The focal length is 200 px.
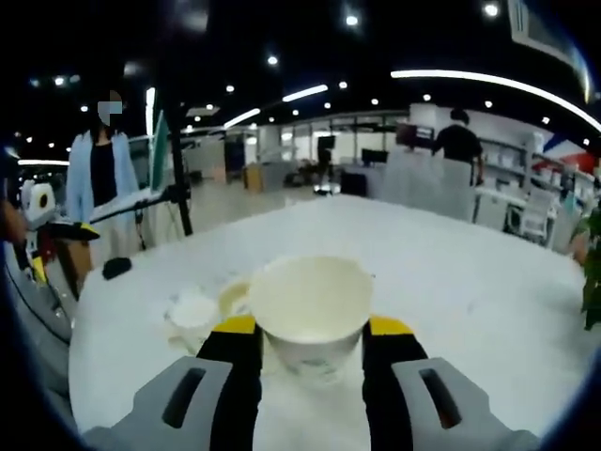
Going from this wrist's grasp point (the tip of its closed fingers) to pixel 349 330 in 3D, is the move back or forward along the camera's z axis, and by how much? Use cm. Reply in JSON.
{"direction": "back", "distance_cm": 4.9}

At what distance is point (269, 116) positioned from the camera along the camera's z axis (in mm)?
5037

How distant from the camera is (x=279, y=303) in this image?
0.092 m

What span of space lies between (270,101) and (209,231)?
5.163 metres

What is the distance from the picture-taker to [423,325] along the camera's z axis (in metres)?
0.231

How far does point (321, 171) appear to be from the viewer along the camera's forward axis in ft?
16.554

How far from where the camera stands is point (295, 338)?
7.5 cm

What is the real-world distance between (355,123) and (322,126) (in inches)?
36.73

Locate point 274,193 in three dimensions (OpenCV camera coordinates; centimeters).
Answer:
(-90.1, -89.5, 494.9)

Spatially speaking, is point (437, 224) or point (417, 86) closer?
point (437, 224)

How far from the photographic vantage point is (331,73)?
319.6 centimetres

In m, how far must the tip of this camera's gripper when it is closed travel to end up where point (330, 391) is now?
0.120

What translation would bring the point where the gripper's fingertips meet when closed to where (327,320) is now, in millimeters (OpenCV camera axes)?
(-4, -13, -44)

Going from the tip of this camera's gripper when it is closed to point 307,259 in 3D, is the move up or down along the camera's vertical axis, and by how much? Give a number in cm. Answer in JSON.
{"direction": "up", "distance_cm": 3.6}

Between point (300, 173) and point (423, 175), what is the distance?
4.636 m

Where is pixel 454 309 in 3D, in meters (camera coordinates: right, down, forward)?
(0.242, 0.136, 0.247)

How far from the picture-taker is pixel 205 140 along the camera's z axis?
480.0 centimetres

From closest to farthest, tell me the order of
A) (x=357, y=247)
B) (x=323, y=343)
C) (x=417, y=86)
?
(x=323, y=343)
(x=357, y=247)
(x=417, y=86)

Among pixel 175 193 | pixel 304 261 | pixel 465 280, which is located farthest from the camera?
pixel 175 193

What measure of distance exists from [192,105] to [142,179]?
2.501m

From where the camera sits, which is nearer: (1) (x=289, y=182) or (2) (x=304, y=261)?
(2) (x=304, y=261)

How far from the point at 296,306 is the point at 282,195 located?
463.9 centimetres

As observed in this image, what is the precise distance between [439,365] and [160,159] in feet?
2.254

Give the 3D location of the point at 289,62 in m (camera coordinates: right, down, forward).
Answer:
(-0.380, -3.068, 2.718)

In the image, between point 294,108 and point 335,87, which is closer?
point 335,87

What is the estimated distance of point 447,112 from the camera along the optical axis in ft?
10.646

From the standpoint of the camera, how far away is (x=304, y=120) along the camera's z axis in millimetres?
5120
